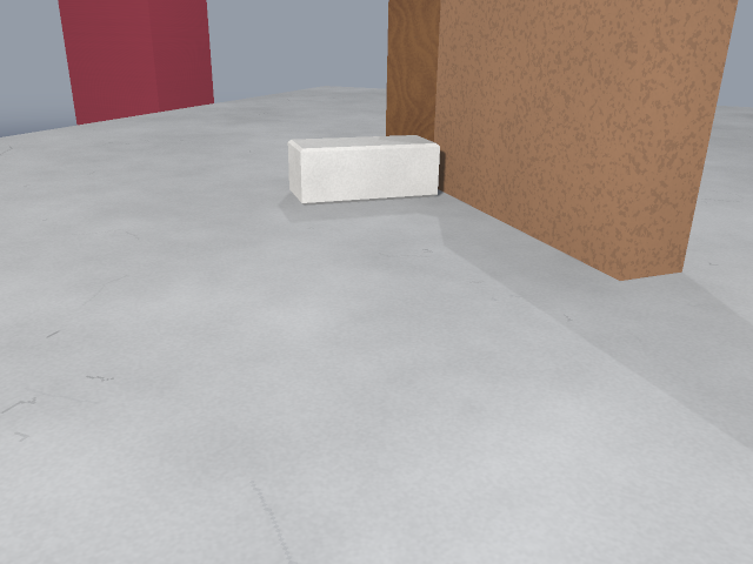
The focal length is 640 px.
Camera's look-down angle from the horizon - 22 degrees
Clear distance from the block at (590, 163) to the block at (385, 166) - 6 mm
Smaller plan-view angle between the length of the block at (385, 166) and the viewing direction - 71 degrees
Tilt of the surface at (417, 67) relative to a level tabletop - 90 degrees
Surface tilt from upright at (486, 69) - 0 degrees
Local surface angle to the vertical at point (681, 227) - 0 degrees
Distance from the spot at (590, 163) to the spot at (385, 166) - 87 mm
